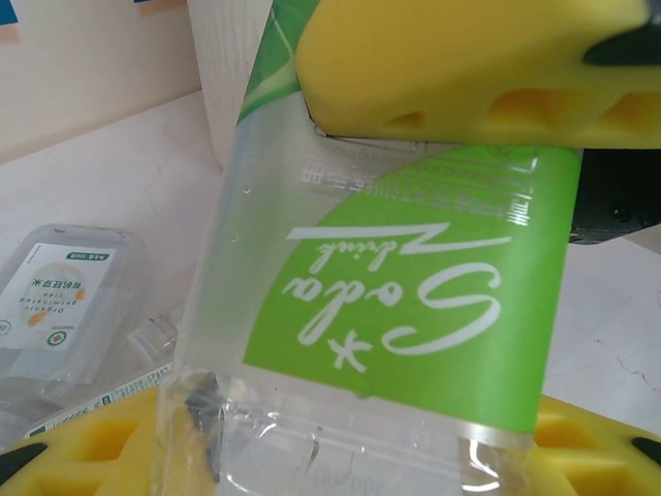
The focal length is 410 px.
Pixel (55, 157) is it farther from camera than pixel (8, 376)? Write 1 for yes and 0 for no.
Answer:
1
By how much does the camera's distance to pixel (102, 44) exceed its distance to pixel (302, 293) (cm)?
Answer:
39.6
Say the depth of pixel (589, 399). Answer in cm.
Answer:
32.5
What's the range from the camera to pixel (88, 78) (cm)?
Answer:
46.5
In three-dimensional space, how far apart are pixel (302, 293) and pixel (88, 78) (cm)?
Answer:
52.8
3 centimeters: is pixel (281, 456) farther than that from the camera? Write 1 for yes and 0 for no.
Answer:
1
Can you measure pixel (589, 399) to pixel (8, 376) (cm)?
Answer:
41.0
